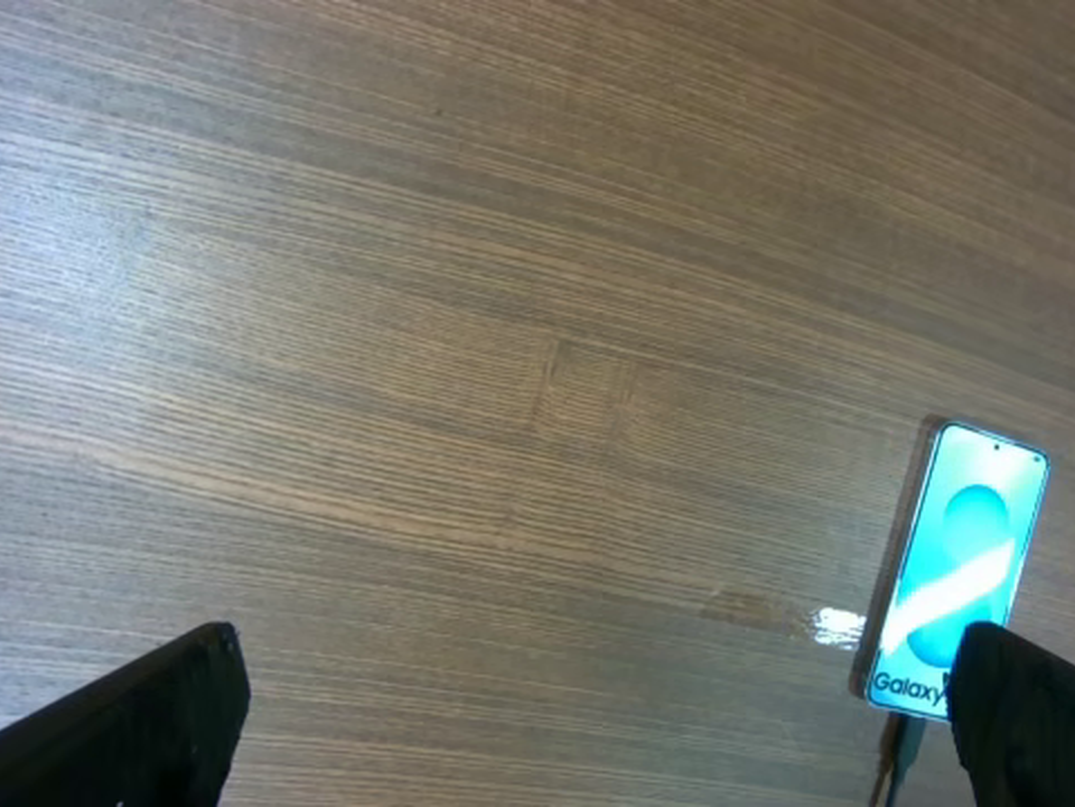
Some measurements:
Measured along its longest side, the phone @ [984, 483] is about 146 mm.
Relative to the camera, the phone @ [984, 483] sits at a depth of 366 mm.
